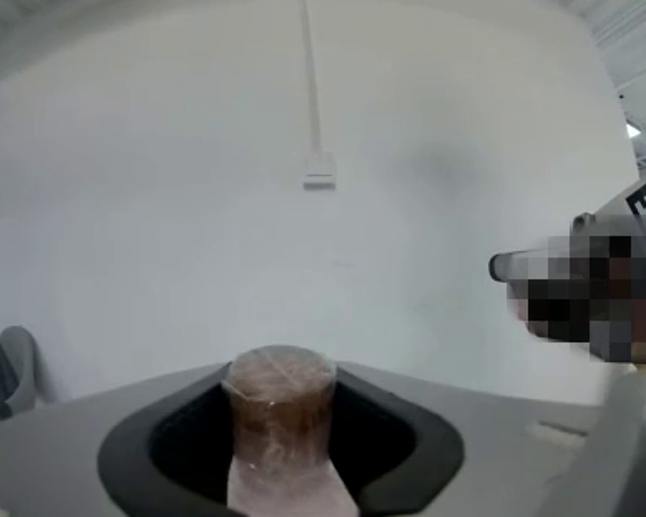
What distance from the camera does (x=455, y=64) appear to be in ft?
2.428

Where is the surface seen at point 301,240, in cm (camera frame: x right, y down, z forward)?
(-6.0, -5.2, 70.4)

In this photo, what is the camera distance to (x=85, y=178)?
2.002 ft

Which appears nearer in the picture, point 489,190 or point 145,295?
point 145,295

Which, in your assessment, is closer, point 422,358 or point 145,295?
point 145,295

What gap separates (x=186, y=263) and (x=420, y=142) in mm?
812

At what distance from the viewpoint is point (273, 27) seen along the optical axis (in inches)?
26.01

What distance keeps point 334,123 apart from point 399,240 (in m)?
0.398

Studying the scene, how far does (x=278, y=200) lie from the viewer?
0.691 m

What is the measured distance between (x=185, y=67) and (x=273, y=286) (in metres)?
0.802

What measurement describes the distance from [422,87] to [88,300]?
4.453ft

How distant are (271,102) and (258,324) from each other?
0.679 meters

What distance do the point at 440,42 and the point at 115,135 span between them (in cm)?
123.7

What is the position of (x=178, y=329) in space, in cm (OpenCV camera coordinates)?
(-43.6, 22.7, 67.6)

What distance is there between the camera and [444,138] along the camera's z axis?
2.431ft

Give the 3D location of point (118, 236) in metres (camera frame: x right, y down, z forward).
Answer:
(-0.648, -0.063, 0.639)

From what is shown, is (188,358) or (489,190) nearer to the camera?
(188,358)

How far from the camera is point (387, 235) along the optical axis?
0.731 metres

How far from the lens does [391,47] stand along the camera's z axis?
71.1 centimetres

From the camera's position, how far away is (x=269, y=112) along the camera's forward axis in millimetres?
676

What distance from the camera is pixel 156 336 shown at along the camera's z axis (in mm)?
669
